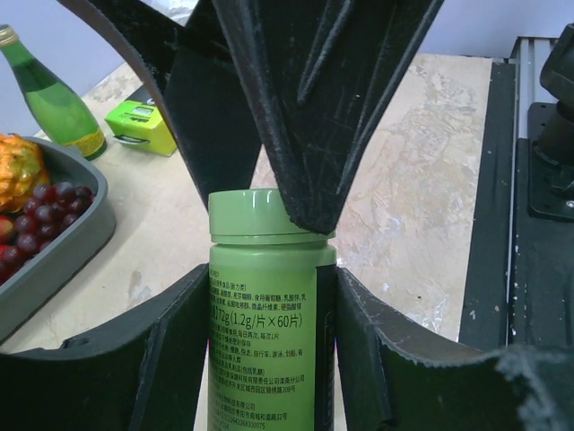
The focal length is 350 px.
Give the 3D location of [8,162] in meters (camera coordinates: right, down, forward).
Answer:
(-0.341, -0.066, 0.414)

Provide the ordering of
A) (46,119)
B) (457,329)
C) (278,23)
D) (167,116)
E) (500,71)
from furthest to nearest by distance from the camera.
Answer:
(500,71)
(46,119)
(457,329)
(167,116)
(278,23)

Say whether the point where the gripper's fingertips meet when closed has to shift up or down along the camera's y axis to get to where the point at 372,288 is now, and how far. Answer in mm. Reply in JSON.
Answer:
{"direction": "down", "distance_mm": 45}

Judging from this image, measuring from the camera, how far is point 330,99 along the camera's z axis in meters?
0.093

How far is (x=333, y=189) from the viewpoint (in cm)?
9.6

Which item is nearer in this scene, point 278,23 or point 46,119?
point 278,23

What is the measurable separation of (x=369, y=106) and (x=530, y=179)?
1.266 ft

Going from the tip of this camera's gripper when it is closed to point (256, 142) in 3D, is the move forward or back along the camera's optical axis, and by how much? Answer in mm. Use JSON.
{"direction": "forward", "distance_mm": 19}

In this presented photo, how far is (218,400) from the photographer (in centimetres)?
11.9

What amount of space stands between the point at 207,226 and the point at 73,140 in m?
0.257

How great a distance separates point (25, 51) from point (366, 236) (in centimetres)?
47.6

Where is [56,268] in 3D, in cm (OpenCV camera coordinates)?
(-25.0, 5.4, 36.6)

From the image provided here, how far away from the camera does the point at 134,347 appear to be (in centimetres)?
7.3

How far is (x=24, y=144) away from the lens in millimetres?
438

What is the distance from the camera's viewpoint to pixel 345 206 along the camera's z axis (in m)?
0.414

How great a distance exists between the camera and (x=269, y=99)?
0.276 ft

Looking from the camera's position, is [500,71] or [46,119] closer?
[46,119]

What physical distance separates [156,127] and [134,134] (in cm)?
4.7

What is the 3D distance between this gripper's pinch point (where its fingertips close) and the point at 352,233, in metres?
0.251

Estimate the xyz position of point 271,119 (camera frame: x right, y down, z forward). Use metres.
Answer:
(-0.005, -0.024, 0.086)

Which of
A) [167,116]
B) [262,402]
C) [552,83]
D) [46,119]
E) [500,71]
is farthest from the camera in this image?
[500,71]

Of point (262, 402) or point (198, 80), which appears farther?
point (198, 80)

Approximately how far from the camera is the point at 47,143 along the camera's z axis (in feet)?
1.526

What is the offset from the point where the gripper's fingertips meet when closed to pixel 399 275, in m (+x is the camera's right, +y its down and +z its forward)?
(0.115, 0.033, 0.202)

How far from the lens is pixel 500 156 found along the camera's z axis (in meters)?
0.433

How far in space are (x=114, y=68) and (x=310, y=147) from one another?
78.7 cm

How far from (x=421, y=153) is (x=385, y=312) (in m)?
0.400
